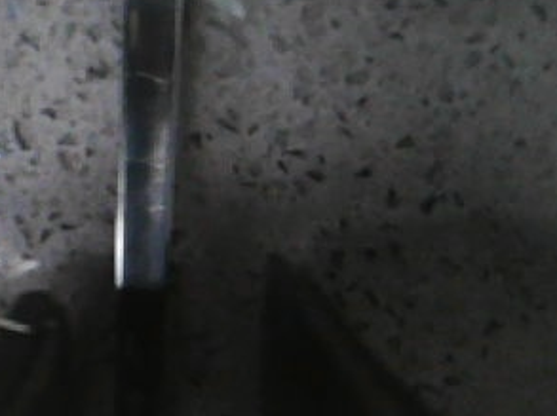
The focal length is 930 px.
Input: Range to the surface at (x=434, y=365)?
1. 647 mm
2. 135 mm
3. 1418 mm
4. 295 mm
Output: 2
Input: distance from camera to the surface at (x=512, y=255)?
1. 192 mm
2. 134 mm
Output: 2
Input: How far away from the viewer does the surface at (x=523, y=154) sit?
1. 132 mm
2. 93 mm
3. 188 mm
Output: 1
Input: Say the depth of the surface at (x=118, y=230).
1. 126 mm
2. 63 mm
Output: 1
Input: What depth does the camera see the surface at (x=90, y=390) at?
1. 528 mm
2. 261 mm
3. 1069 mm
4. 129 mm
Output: 4
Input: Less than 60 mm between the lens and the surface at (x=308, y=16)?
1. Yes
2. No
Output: 2
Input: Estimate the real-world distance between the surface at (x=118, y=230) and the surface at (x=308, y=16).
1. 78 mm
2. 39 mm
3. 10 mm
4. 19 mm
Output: 2
